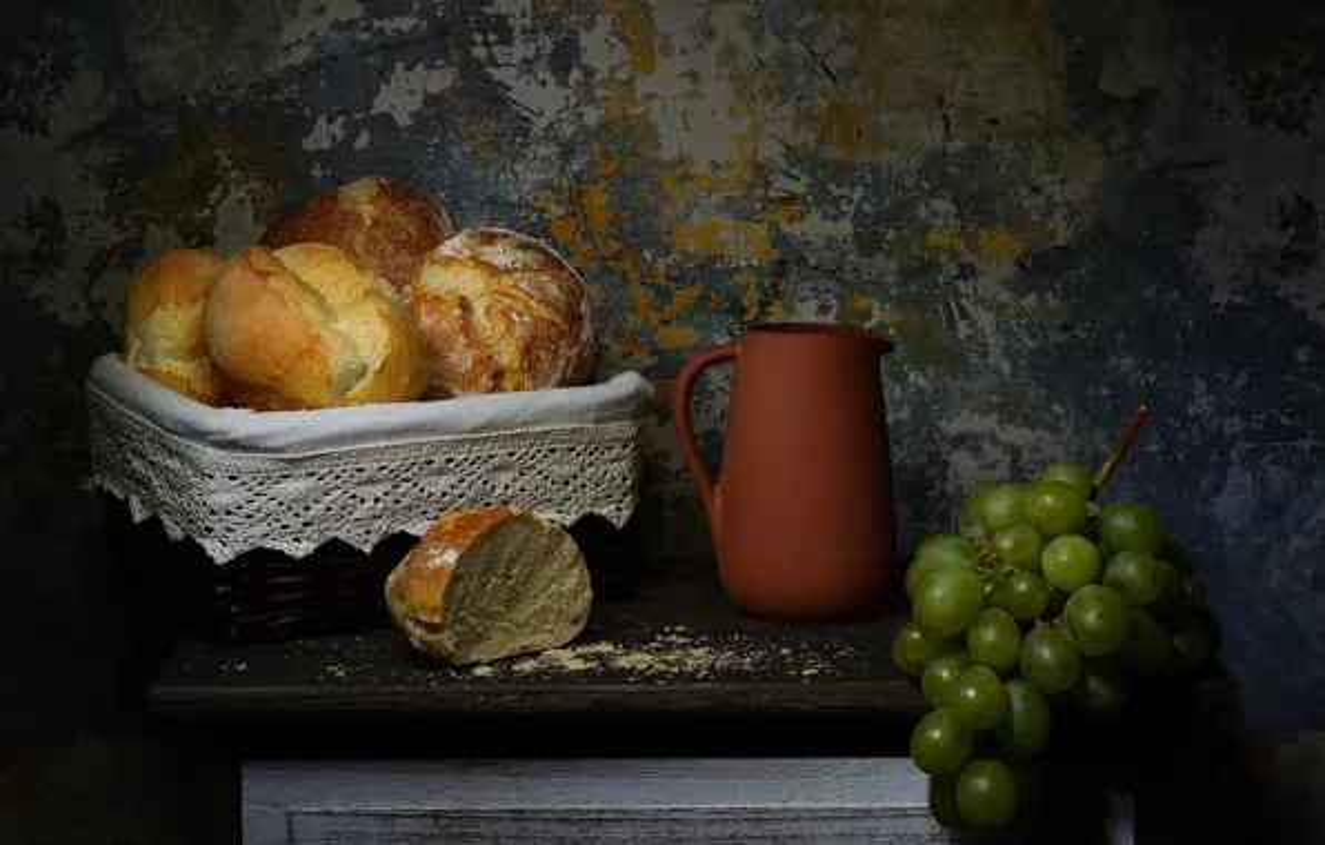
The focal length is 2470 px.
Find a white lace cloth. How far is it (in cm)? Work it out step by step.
Location: (359, 463)
Endpoints: (92, 468), (639, 454)
Apparent size = sqrt((639 - 92)^2 + (468 - 454)^2) = 547 px
Real size ≈ 22.1 cm
Depth = focal length * real size / apparent size = 2470 * 22.1 / 547 = 99.8 cm
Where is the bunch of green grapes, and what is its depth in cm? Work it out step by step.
Location: (1039, 628)
Endpoints: (923, 770), (1141, 508)
Apparent size = sqrt((1141 - 923)^2 + (770 - 508)^2) = 341 px
Real size ≈ 13.0 cm
Depth = focal length * real size / apparent size = 2470 * 13.0 / 341 = 94.2 cm
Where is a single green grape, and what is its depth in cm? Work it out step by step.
Location: (1023, 719)
Endpoints: (1021, 679), (1025, 754)
Apparent size = sqrt((1025 - 1021)^2 + (754 - 679)^2) = 75 px
Real size ≈ 2.8 cm
Depth = focal length * real size / apparent size = 2470 * 2.8 / 75 = 92.2 cm
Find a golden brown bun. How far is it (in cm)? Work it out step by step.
Location: (310, 332)
Endpoints: (207, 303), (425, 363)
Apparent size = sqrt((425 - 207)^2 + (363 - 303)^2) = 226 px
Real size ≈ 9.1 cm
Depth = focal length * real size / apparent size = 2470 * 9.1 / 226 = 99.5 cm
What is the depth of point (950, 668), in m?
0.934
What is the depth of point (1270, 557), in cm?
117.3
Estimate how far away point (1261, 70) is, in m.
1.144
